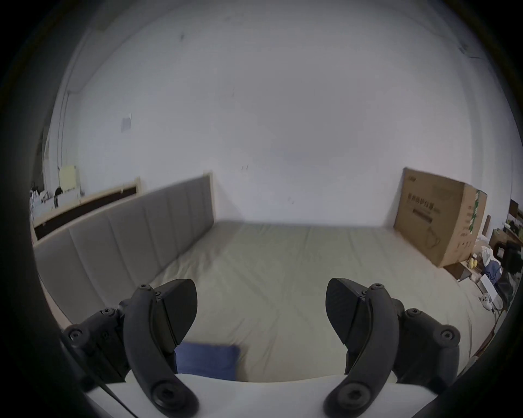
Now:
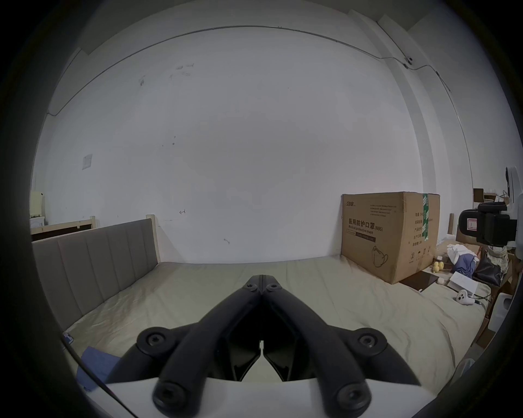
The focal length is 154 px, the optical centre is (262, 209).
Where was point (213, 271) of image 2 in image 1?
[277, 232]
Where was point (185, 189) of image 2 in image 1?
[248, 145]
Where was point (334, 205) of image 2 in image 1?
[395, 177]
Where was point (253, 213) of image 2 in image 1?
[321, 175]
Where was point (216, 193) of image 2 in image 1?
[284, 151]
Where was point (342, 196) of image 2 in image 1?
[405, 169]
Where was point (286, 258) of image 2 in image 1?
[346, 224]
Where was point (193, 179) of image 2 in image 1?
[257, 135]
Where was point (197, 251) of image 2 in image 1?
[258, 209]
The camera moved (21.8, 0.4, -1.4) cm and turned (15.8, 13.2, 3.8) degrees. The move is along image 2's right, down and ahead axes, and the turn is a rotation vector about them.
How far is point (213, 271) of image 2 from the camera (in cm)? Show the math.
In image 1: (277, 232)
Lens distortion: too large to triangulate
Depth ≈ 93.0 cm
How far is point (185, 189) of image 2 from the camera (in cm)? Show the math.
In image 1: (248, 145)
Lens distortion: too large to triangulate
Depth ≈ 105.1 cm
